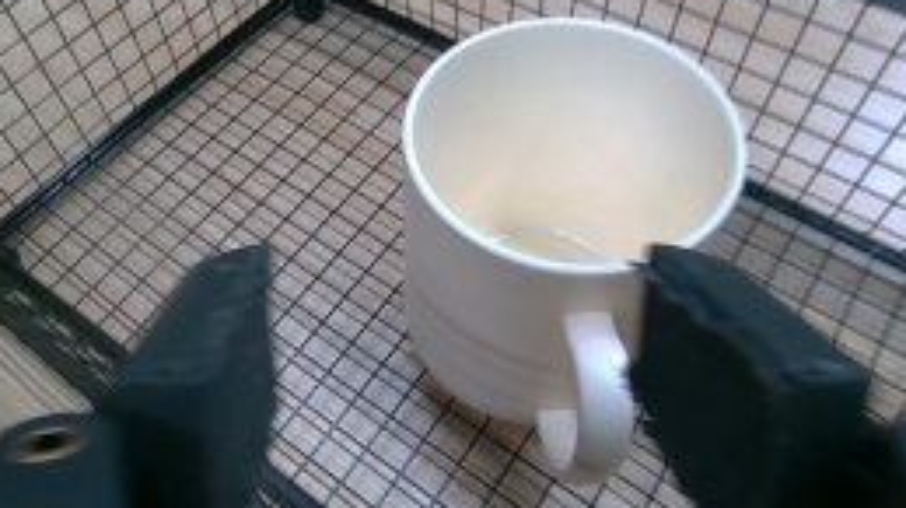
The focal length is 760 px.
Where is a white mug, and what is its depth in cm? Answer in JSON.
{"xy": [571, 131], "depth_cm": 23.0}
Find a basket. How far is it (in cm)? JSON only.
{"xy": [92, 36], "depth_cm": 35.5}
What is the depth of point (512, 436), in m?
0.239
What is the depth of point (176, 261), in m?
0.281
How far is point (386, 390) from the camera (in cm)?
25.0
